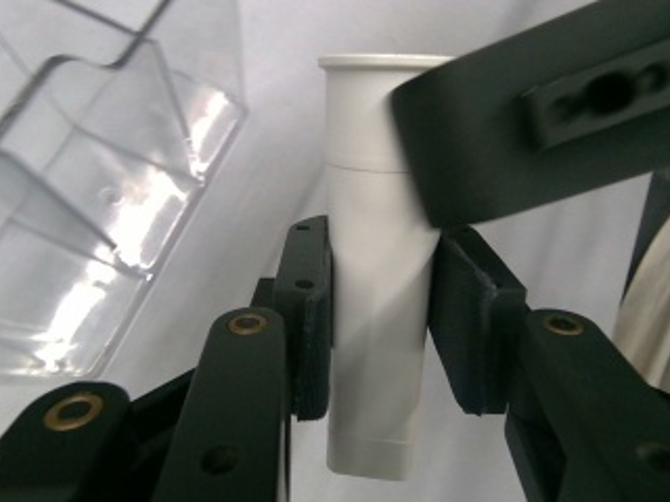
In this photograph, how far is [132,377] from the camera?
0.16 metres

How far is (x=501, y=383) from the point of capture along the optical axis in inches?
3.21

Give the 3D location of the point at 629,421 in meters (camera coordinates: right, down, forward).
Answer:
(0.036, 0.021, 0.053)

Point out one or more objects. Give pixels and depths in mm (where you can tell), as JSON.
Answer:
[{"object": "clear box", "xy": [61, 210]}, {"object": "white plastic tube", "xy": [365, 126], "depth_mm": 82}]

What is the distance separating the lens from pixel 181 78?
13.6 centimetres

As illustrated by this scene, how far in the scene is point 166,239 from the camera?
177 mm

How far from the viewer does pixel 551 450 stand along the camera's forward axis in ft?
0.23

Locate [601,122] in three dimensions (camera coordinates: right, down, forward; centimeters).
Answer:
(3.6, -1.7, 6.0)

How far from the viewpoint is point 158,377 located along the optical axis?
163mm

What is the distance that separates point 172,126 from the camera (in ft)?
0.48

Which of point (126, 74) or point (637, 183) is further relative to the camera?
point (637, 183)

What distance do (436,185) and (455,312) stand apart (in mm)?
34

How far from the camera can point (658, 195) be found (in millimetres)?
281

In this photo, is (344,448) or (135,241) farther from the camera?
(135,241)

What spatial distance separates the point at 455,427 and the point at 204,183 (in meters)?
0.14

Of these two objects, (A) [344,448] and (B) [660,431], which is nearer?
(B) [660,431]

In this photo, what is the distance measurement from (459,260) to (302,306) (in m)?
0.03

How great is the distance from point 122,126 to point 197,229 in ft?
0.22
